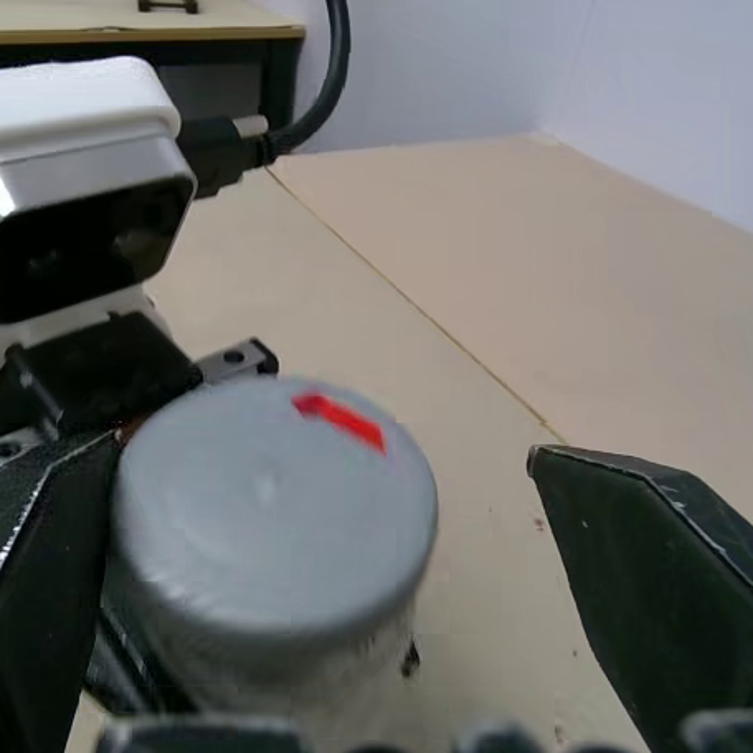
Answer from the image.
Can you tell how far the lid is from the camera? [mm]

~91 millimetres.

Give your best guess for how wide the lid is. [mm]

~46 millimetres.

